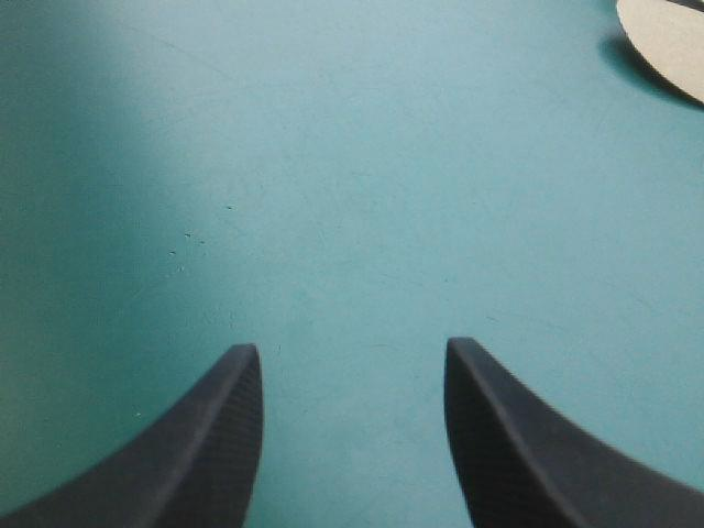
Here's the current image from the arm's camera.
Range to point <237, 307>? 28.9 centimeters or so.
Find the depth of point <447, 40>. Estimated at 41.3 centimeters.
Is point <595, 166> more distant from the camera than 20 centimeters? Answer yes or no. yes
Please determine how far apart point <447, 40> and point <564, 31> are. ~9.1 centimeters
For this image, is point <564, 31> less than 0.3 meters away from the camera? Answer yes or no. no
